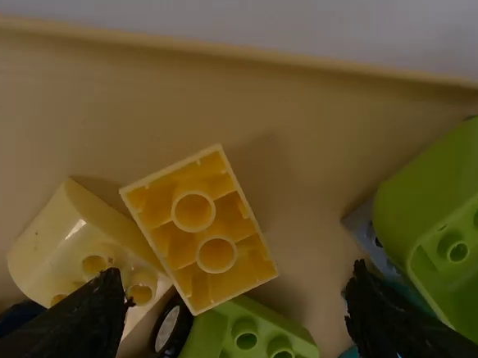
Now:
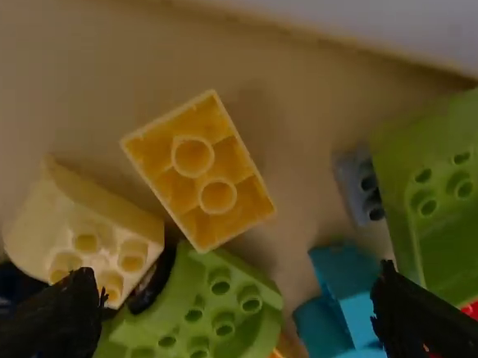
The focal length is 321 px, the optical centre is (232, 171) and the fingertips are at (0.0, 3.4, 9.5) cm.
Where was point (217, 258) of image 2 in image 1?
[239, 308]
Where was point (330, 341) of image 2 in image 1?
out of view
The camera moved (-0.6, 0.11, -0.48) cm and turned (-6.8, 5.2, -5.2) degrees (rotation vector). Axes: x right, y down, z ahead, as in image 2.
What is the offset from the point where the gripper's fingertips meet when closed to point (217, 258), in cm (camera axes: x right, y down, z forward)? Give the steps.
In image 1: (239, 308)
Lens distortion: small
With the camera's turn undone = (239, 308) rotated by (6.8, -5.2, 5.2) degrees = (200, 264)
Disparity in x = 200 - 217 = -17 px
Pixels from centre = 200 - 232 = -32 px
Depth = (focal length * move right - pixels from centre * move ahead) / disparity = (321 * (-0.6) - (-32) * (-0.48)) / (-17) = (-192.6 - 15.36) / (-17) = -207.96 / (-17) = 12.2 cm
Right of the camera = (x - centre x) * depth / focal length = (217 - 232) * 12.2 / 321 = -0.6 cm
Down from the camera = (y - centre y) * depth / focal length = (258 - 171) * 12.2 / 321 = 3.3 cm
From the fingertips = (right, down, depth) - fingertips = (-0.6, 3.3, 12.2) - (0.0, 3.4, 9.5) = (-0.6, -0.1, 2.7) cm
Between the fingers? no
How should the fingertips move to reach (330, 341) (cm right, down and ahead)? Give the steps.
In image 1: out of view, so can't triangulate
Depth: about 14.8 cm
Right of the camera = (x - centre x) * depth / focal length = (330 - 232) * 14.8 / 321 = 4.5 cm
Down from the camera = (y - centre y) * depth / focal length = (341 - 171) * 14.8 / 321 = 7.8 cm
From the fingertips = (right, down, depth) - fingertips = (4.5, 7.8, 14.8) - (0.0, 3.4, 9.5) = (4.5, 4.4, 5.3) cm
Between the fingers? no
